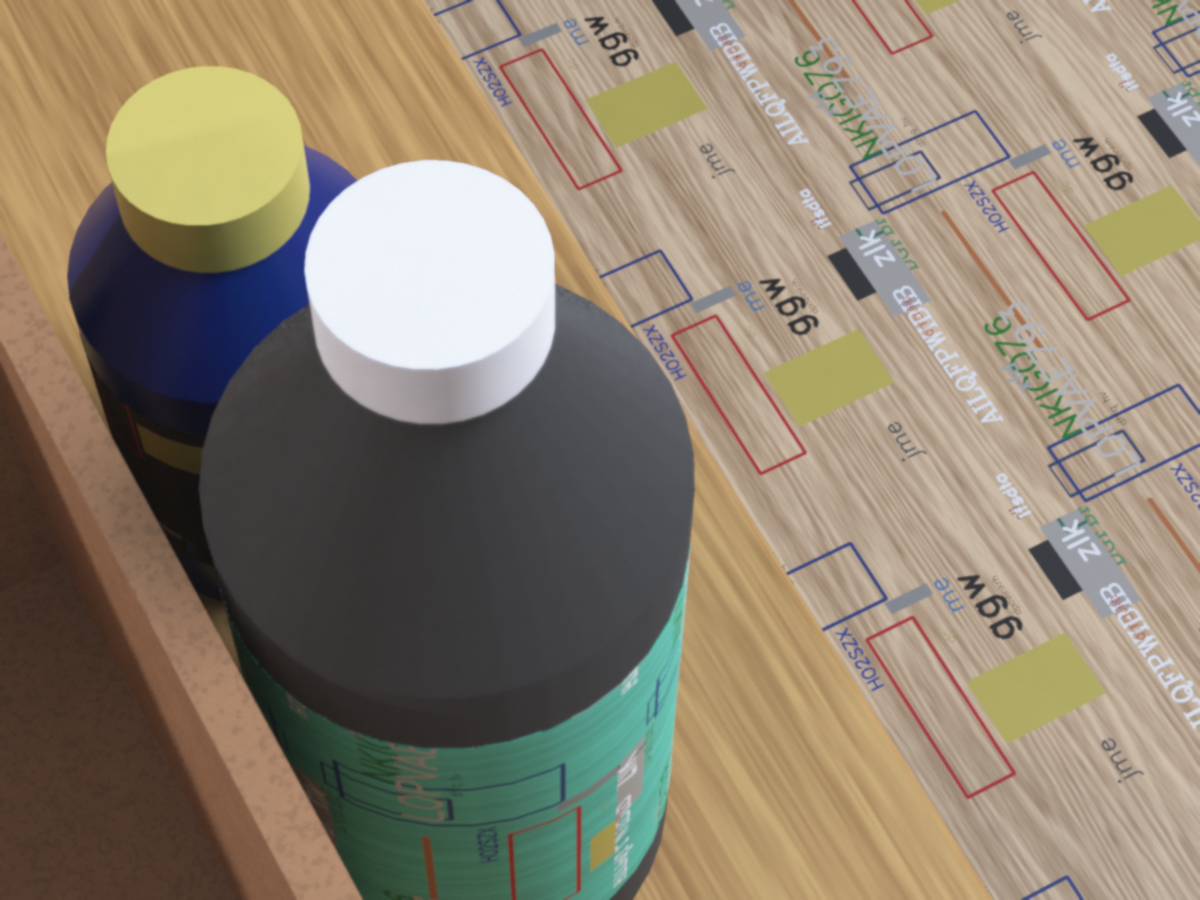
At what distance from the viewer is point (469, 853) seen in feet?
1.28

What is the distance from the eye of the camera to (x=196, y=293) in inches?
15.92

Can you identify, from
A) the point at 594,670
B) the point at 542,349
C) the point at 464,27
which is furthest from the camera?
the point at 464,27

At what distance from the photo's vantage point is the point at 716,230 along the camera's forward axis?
52.81 inches

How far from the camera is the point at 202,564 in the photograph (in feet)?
1.54

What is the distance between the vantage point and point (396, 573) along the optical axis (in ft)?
1.09

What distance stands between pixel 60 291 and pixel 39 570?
0.210 feet

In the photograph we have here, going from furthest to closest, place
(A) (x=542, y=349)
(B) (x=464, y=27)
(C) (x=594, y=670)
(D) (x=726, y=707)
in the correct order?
(B) (x=464, y=27) > (D) (x=726, y=707) > (C) (x=594, y=670) > (A) (x=542, y=349)

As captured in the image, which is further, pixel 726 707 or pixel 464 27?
pixel 464 27

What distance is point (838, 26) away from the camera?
1407 millimetres

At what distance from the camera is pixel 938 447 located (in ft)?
4.20

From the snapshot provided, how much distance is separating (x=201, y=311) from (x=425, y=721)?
9.1 cm

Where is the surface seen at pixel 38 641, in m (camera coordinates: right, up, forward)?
(-0.102, -0.035, 0.472)

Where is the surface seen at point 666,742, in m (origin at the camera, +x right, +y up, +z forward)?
(0.011, -0.047, 0.413)

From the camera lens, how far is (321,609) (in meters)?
0.34

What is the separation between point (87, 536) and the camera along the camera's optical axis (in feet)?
1.26

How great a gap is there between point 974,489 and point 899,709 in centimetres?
12.5

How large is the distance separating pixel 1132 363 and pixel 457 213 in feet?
3.38

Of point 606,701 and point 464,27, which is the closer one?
point 606,701

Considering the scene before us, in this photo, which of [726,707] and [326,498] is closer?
[326,498]

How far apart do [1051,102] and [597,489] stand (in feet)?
3.58

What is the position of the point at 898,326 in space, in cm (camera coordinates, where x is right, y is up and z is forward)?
(15.1, 6.3, 131.4)

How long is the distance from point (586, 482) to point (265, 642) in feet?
0.17
